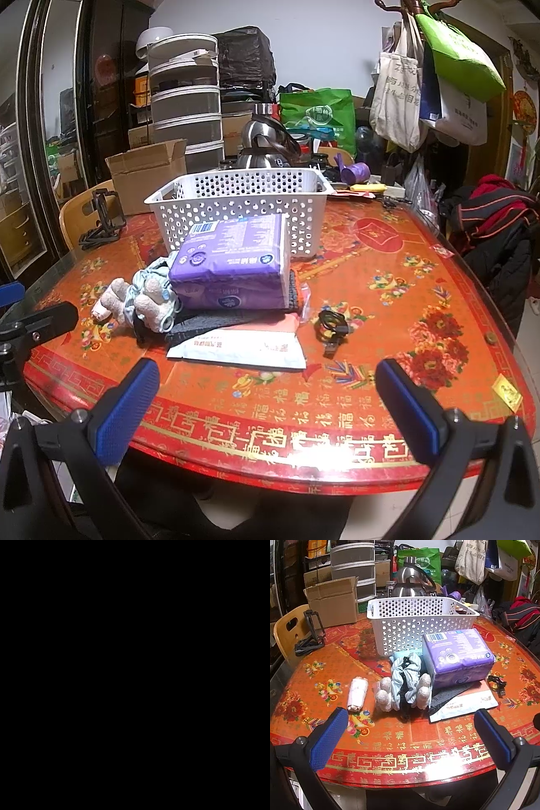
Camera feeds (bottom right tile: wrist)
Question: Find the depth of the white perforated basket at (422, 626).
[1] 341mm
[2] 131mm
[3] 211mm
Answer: 1

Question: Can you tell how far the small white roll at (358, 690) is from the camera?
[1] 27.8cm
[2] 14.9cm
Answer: 1

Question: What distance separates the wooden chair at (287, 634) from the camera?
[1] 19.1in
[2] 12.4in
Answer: 1

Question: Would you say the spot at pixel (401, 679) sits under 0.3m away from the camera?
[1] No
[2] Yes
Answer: 2

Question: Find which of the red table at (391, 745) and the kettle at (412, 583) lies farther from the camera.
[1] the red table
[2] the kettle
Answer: 2

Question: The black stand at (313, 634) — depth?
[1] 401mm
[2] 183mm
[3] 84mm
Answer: 1

